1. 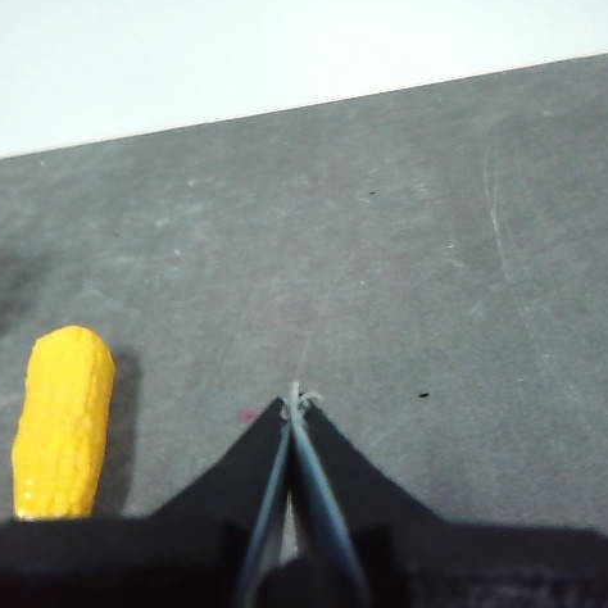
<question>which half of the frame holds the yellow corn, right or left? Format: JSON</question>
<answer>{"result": "left"}</answer>
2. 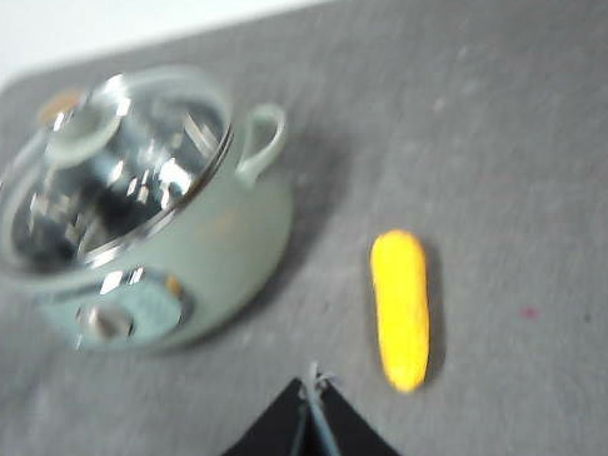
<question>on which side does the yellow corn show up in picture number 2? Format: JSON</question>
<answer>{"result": "right"}</answer>
